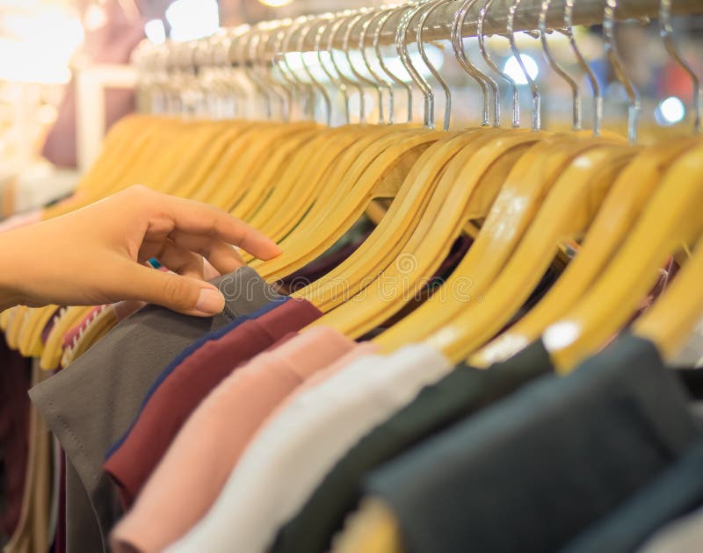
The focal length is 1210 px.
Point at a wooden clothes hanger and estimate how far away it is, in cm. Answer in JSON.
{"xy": [352, 190], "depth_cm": 96.9}
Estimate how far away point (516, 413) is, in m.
0.611
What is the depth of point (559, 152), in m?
0.819
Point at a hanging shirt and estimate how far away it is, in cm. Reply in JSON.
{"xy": [194, 390], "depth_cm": 73.0}
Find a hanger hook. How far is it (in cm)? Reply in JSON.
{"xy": [383, 63], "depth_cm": 108.5}
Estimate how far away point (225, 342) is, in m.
0.750
